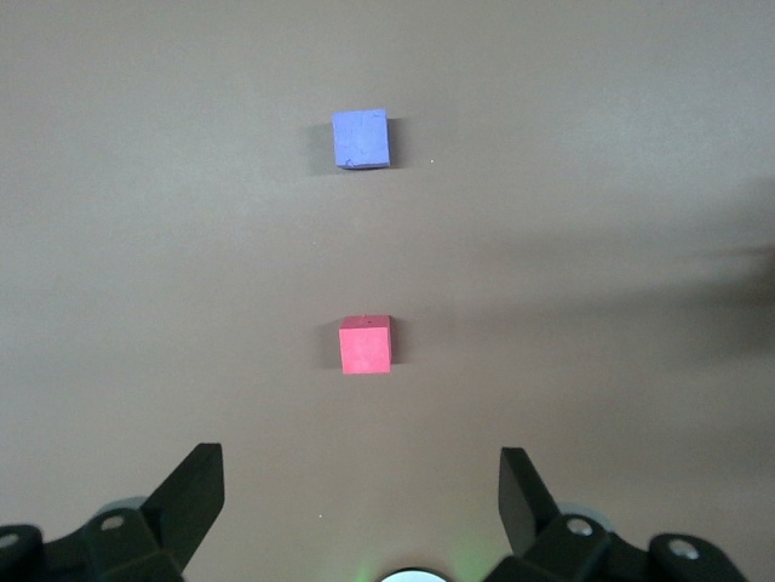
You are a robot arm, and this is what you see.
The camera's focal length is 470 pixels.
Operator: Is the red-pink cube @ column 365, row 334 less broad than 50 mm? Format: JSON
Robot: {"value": false}
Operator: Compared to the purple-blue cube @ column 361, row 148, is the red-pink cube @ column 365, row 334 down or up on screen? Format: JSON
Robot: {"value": "down"}
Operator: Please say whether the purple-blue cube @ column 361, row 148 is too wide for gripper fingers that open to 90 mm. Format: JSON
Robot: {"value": false}
